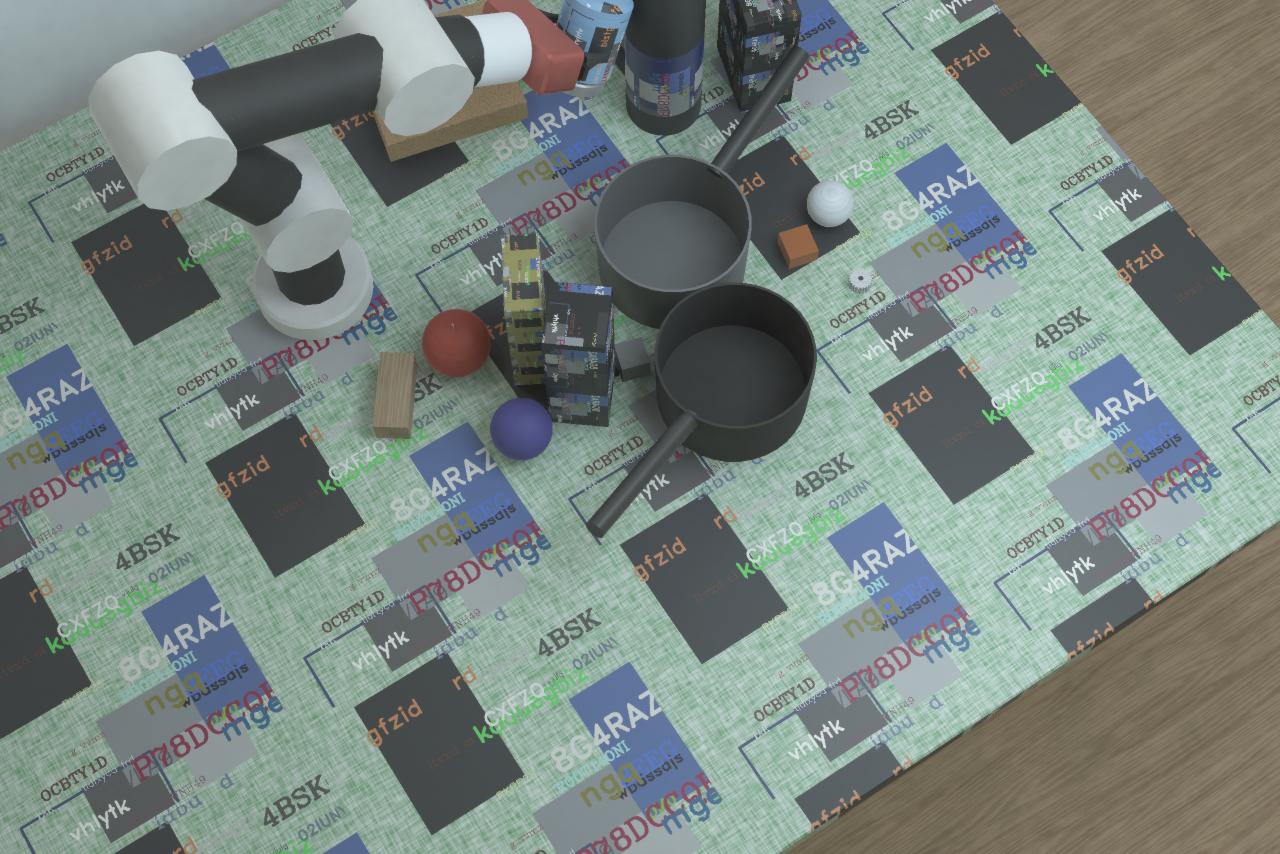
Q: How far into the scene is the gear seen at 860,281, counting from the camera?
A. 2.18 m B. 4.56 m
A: A. 2.18 m
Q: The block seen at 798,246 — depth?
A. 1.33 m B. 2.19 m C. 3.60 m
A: B. 2.19 m
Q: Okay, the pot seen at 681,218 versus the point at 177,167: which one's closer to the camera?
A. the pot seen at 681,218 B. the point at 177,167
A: B. the point at 177,167
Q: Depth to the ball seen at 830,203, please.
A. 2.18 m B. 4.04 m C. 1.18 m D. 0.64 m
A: A. 2.18 m
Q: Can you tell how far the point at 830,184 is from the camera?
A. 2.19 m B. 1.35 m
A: A. 2.19 m
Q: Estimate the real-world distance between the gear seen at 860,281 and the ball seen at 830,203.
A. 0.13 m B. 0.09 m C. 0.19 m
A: B. 0.09 m
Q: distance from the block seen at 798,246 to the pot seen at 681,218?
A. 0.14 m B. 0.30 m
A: A. 0.14 m
